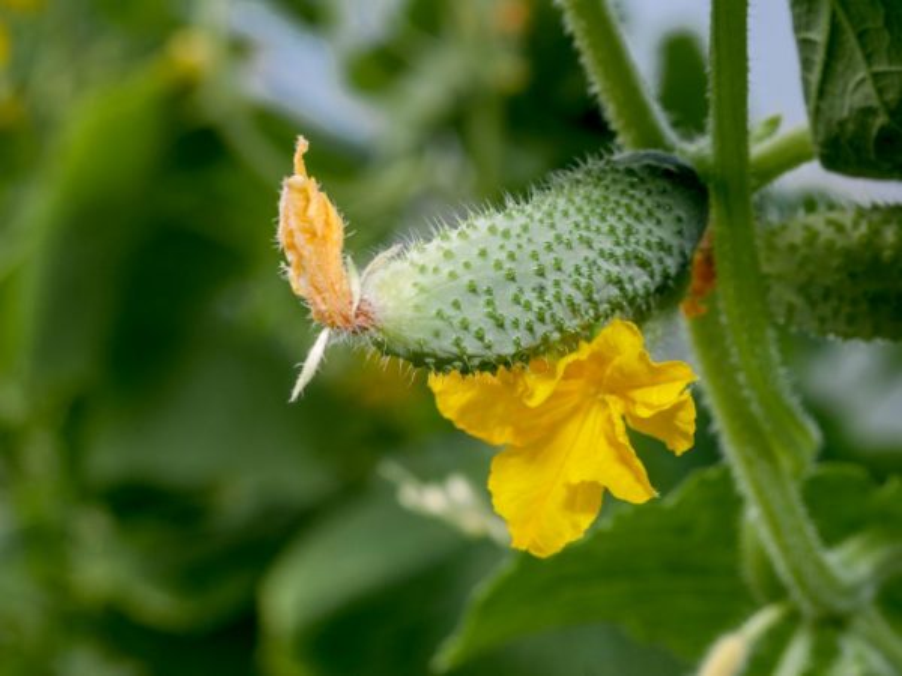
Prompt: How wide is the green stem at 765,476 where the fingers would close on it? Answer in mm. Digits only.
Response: 8

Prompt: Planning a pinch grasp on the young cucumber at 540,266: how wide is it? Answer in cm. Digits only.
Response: 2.3

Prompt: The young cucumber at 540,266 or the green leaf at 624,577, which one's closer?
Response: young cucumber

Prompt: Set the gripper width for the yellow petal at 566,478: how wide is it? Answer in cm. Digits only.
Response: 1.5

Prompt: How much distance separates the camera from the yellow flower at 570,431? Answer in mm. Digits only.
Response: 335

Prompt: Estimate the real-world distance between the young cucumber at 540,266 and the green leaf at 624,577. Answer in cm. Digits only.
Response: 14.9

